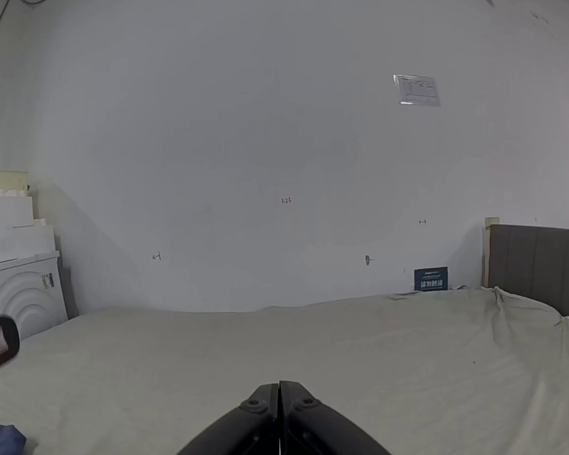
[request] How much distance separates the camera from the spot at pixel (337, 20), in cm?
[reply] Depth: 116.3cm.
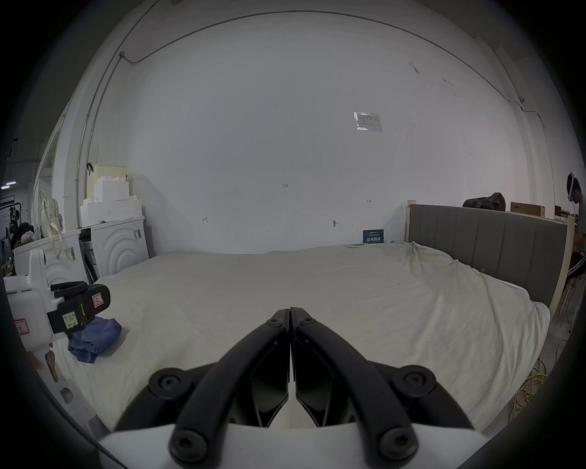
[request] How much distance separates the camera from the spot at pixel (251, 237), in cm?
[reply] Depth: 124.0cm.
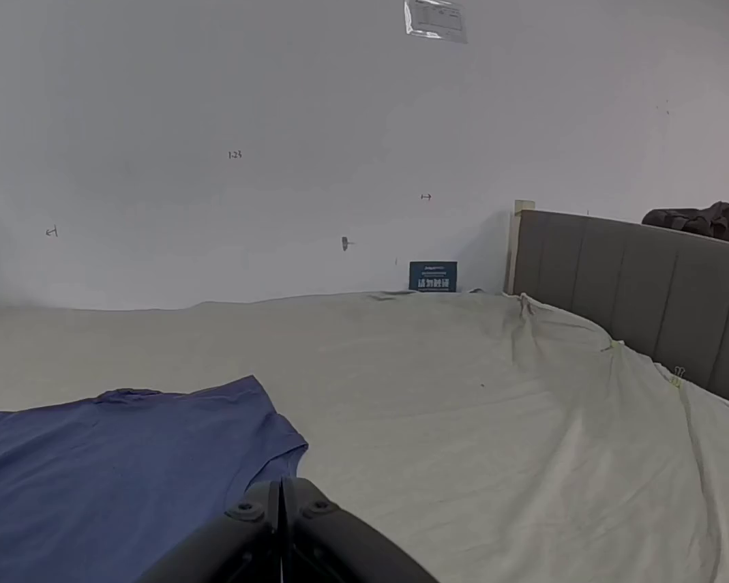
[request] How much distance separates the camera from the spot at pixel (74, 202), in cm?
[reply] Depth: 97.5cm.
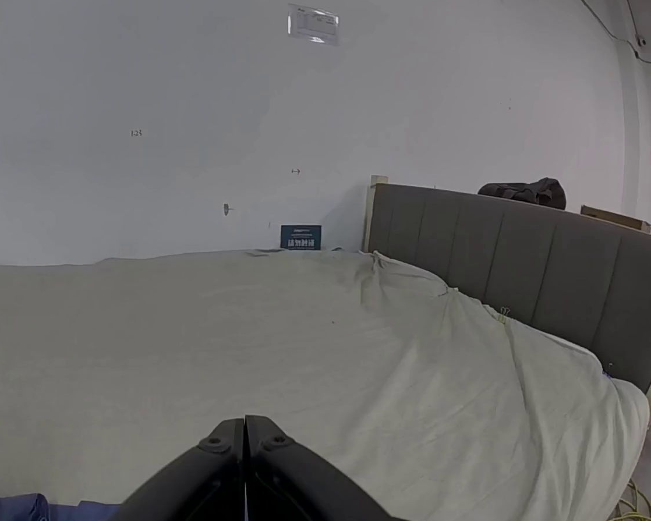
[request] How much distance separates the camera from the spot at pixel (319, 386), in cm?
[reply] Depth: 47.7cm.
